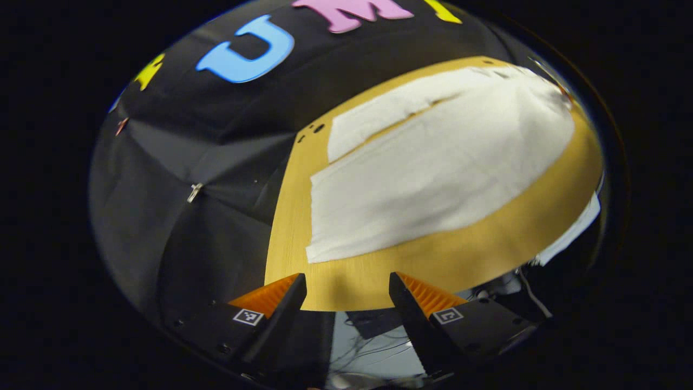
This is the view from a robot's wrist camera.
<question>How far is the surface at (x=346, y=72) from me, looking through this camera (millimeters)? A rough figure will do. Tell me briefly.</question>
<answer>465 millimetres or so.</answer>
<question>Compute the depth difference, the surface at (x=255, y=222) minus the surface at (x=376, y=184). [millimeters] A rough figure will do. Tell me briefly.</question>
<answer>416 millimetres, approximately.</answer>
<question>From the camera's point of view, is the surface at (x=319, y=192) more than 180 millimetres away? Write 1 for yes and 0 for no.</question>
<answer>1</answer>
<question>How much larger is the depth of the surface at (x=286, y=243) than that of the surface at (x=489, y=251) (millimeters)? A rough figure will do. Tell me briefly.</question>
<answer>233 millimetres behind.</answer>
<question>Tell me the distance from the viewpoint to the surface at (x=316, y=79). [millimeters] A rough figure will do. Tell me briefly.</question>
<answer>Maybe 477 millimetres.</answer>
